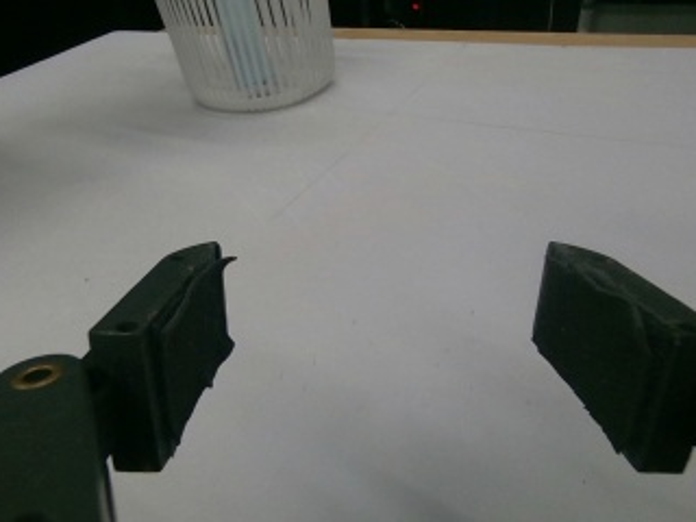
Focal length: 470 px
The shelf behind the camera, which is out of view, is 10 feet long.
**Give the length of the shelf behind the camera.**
10 feet

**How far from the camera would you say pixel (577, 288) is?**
About 8.6 centimetres.

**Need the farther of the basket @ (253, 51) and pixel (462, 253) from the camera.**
The basket @ (253, 51).

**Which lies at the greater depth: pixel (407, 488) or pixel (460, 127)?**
Pixel (460, 127).

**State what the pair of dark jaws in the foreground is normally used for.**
Gripping and holding objects

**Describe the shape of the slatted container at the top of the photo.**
It is round and tapers toward its base.

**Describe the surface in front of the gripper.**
It is a flat, white or pale grey tabletop with a few faint lines and specks.

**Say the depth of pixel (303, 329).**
About 18.7 centimetres.

